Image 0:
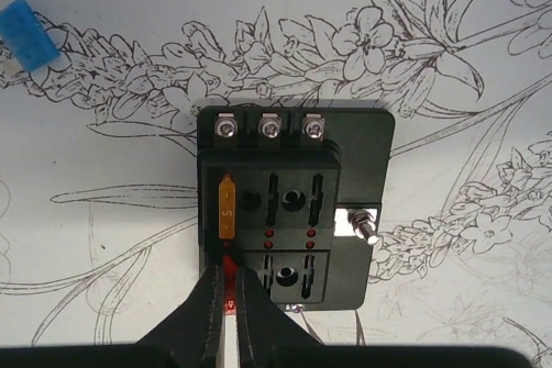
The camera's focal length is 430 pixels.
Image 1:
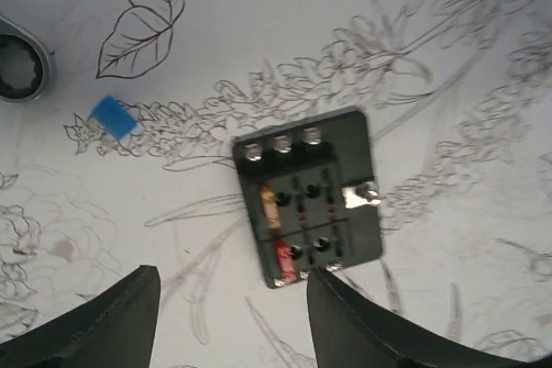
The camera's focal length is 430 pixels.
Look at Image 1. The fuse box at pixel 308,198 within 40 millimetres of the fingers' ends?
No.
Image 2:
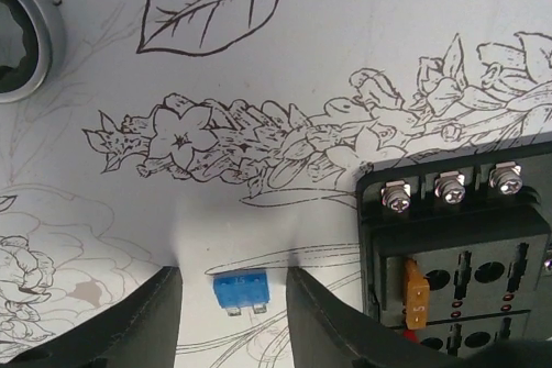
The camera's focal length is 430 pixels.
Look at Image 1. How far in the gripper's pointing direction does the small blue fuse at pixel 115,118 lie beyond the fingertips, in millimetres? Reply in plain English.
86 millimetres.
